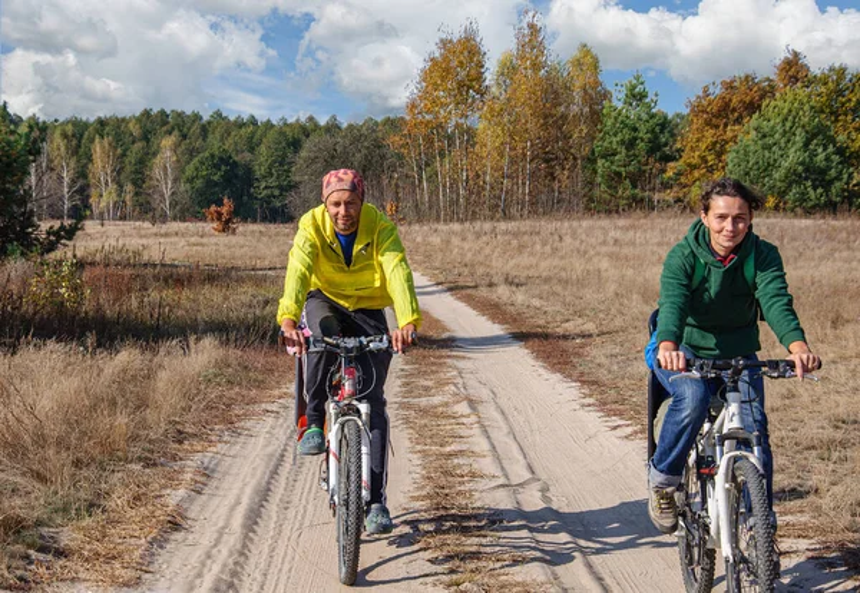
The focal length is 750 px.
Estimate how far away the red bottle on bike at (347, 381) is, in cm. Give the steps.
Edge pixels: (349, 366), (348, 398)
Physical size ≈ 17.7 cm
Apparent size = √((349 - 348)² + (398 - 366)²) = 32 px
Depth = focal length · physical size / apparent size = 750 · 17.7 / 32 = 414.8 cm
